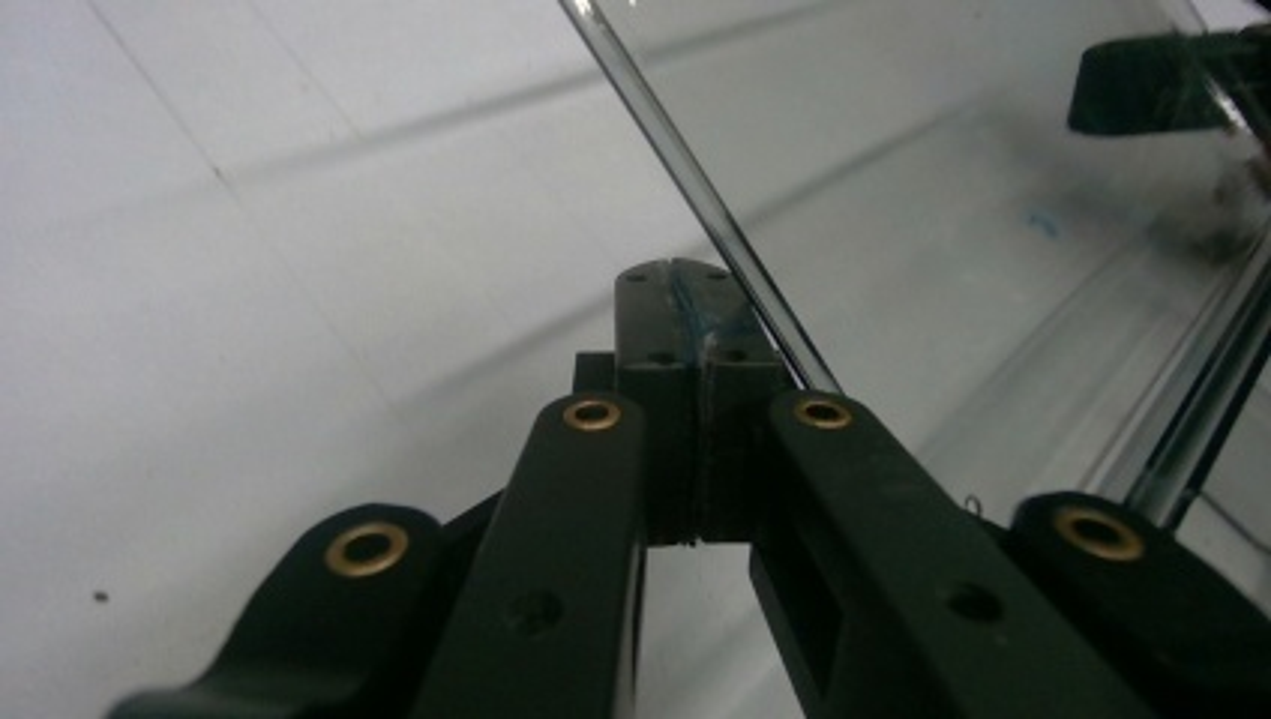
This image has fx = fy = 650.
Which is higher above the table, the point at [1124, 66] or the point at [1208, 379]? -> point at [1124, 66]
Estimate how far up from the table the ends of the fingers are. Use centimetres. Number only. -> 3.1
